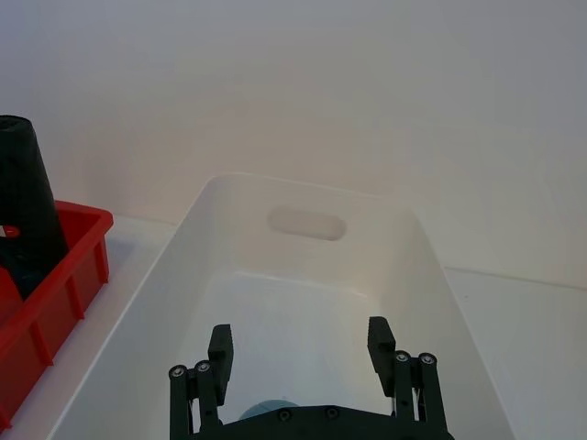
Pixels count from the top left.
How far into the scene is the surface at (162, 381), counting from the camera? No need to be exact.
About 26 centimeters.
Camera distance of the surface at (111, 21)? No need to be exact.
About 33 centimeters.
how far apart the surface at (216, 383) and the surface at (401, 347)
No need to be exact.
About 20 centimeters.
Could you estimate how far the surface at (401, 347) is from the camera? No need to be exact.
About 29 centimeters.
